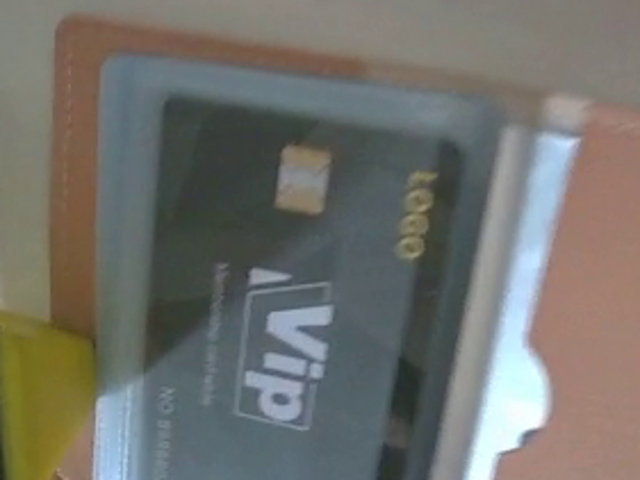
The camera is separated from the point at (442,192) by 15.5 centimeters.
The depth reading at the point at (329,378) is 16.6 centimeters.
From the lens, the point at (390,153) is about 15.5 centimeters away.
